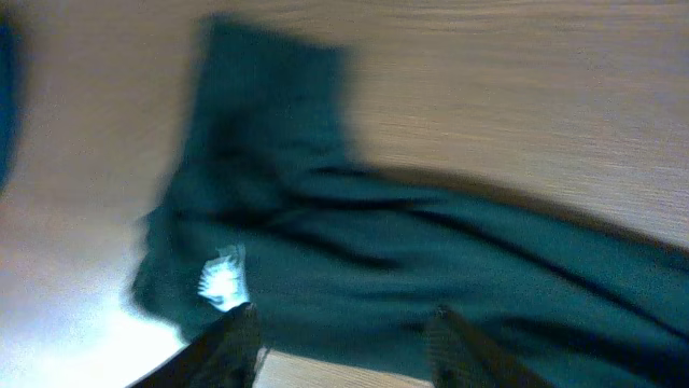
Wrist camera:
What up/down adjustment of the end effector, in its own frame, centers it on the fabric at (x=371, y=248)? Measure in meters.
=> down: 0.058 m
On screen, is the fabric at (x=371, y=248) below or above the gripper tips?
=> above
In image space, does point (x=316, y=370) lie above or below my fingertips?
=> below
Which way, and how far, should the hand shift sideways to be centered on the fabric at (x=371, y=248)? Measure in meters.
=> right: 0.019 m
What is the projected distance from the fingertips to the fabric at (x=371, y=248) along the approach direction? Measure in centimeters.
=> 12.3 cm
